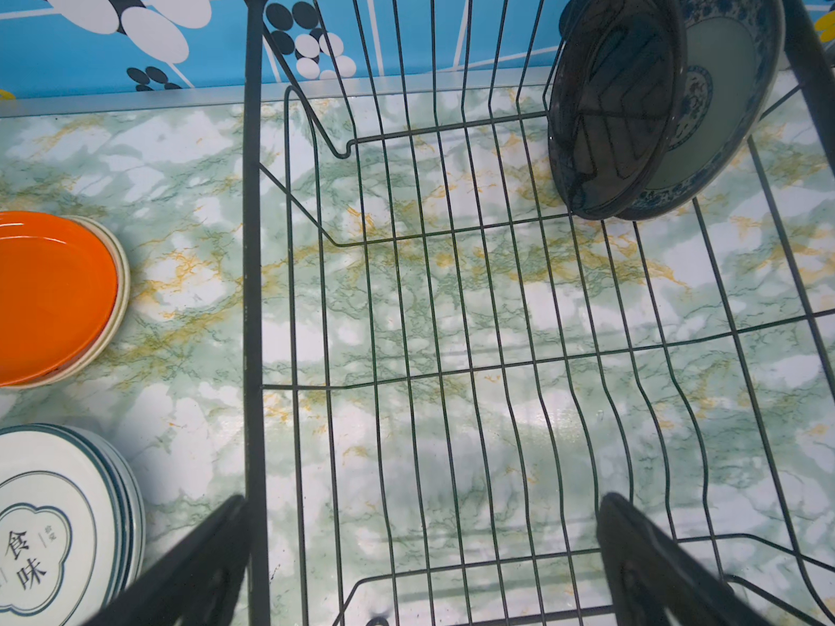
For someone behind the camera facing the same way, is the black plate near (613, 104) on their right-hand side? Yes.
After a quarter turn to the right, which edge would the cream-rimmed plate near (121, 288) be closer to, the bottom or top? Top.
